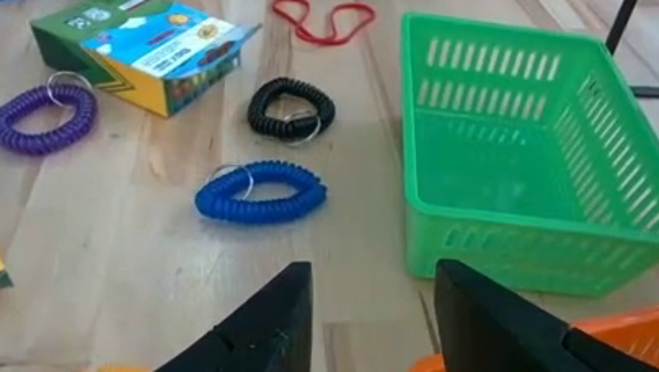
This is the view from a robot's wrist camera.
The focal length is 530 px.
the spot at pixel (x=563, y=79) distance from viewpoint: 30 cm
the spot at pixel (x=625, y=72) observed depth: 39 cm
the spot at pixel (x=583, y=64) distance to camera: 29 cm
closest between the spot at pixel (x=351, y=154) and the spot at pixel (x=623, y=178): The spot at pixel (x=623, y=178)
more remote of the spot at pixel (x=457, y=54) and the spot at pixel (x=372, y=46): The spot at pixel (x=372, y=46)
